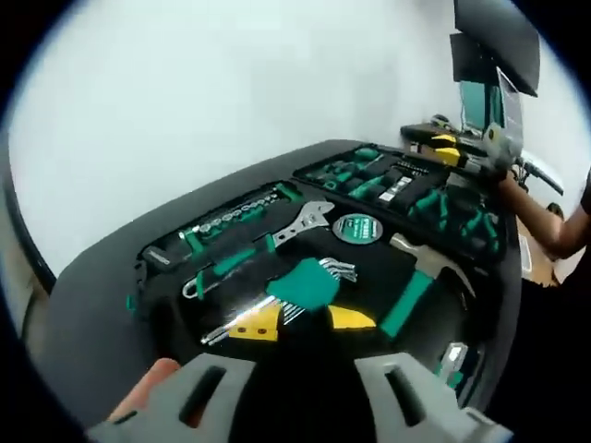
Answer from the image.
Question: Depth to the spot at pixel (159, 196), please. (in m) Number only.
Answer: 0.429

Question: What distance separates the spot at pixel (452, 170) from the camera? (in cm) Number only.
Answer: 33.0

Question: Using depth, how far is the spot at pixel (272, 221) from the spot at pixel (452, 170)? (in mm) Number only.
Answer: 406

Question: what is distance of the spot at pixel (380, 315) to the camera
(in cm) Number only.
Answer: 12.2

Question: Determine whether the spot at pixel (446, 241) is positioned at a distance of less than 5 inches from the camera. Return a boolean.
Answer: false

